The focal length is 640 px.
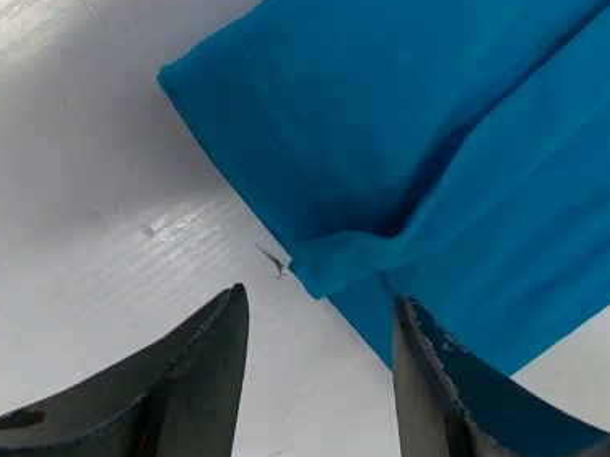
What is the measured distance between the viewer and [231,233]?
0.194 metres

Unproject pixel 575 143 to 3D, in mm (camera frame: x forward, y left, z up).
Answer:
(206, -90, 28)

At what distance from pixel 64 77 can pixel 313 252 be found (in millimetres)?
83

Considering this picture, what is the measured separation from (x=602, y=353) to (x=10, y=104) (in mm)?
236

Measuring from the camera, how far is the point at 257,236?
0.197m

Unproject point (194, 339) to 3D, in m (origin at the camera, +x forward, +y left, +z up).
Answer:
(0.111, 0.019, -0.019)

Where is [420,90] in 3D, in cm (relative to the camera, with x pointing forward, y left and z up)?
(17.9, -3.3, 3.9)

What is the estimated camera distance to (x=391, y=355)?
0.736 feet

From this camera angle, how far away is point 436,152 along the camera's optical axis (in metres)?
0.188

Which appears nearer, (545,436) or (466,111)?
(545,436)

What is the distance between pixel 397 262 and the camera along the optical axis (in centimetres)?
19.8

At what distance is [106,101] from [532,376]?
0.191 m

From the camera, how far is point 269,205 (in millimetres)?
186

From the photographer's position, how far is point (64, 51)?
163 mm

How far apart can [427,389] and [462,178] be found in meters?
0.112

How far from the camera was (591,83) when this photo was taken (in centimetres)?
19.1

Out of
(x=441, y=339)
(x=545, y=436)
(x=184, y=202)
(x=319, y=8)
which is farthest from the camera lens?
(x=184, y=202)

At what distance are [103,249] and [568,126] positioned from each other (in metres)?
0.145

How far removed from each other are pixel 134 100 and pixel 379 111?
6.7cm

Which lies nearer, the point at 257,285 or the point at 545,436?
the point at 545,436

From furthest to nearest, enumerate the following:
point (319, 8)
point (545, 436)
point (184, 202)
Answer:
point (184, 202), point (319, 8), point (545, 436)

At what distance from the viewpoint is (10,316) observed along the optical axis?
0.187m

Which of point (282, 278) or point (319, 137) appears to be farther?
point (282, 278)
